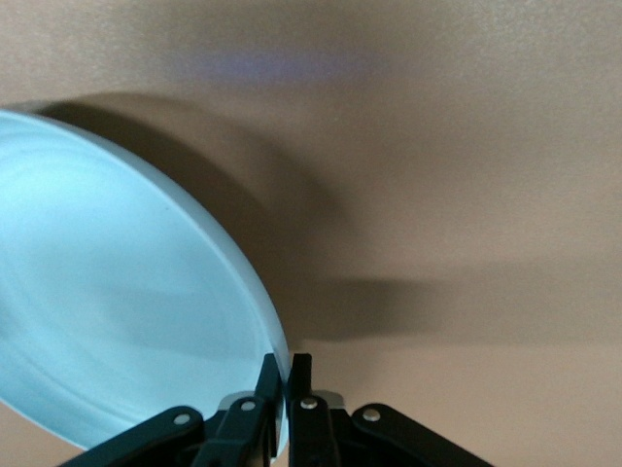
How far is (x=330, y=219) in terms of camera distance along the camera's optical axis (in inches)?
5.94

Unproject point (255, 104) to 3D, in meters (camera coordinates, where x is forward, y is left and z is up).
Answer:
(0.133, 0.021, 0.046)

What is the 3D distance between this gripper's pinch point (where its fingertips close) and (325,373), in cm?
3.6

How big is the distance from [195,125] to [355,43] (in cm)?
6.5

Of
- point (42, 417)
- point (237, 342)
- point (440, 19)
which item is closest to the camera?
point (440, 19)

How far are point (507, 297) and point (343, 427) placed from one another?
8.9 cm

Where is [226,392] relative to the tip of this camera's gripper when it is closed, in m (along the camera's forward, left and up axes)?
(0.024, 0.032, -0.019)

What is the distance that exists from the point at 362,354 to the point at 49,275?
158 millimetres

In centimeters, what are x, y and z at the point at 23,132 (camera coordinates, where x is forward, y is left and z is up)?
(14.0, 10.9, 3.8)

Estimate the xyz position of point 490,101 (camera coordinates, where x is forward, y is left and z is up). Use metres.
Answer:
(0.121, -0.057, 0.043)

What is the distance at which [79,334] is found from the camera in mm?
198

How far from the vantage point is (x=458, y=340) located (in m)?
0.17

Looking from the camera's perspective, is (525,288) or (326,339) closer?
(525,288)

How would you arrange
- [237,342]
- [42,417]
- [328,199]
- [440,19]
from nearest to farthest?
[440,19] → [328,199] → [237,342] → [42,417]

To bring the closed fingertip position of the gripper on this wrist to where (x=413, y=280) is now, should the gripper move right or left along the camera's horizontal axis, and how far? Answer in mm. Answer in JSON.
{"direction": "right", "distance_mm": 53}

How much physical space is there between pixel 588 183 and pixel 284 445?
147mm

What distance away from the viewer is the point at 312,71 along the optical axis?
0.12m

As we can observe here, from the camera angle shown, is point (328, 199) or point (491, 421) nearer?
point (328, 199)

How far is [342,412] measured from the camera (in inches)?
4.73

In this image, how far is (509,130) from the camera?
0.12m

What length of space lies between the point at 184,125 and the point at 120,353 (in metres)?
0.13

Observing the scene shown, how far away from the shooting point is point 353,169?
139mm

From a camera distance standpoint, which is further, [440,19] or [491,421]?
[491,421]

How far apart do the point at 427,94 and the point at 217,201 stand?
3.53 inches

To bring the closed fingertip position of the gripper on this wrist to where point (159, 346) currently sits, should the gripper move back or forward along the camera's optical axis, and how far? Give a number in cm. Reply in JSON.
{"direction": "forward", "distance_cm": 2.7}

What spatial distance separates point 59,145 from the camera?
0.470 feet

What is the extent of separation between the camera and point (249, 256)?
16.6cm
